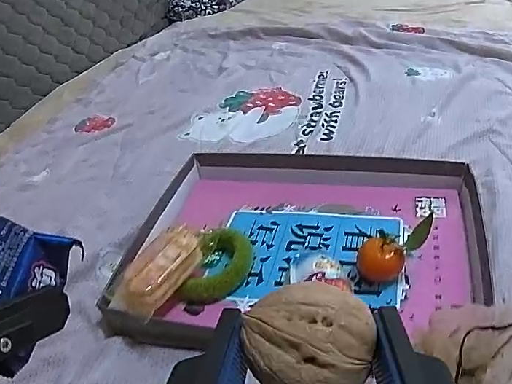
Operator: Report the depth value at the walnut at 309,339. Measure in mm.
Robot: 102 millimetres
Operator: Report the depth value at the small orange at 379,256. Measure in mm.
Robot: 349 millimetres
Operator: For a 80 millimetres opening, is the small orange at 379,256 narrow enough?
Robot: yes
